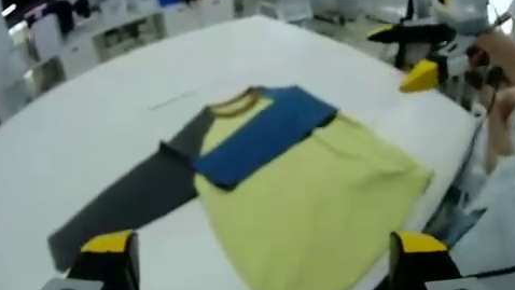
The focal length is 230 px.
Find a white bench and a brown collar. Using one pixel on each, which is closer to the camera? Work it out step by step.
White bench: pixel (70, 145), depth: about 43.9 cm
Brown collar: pixel (251, 99), depth: about 52.1 cm
Depths: 43.9 < 52.1
Closer: white bench
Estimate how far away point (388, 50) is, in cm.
272.5
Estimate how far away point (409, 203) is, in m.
0.303
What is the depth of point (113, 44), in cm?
349.8
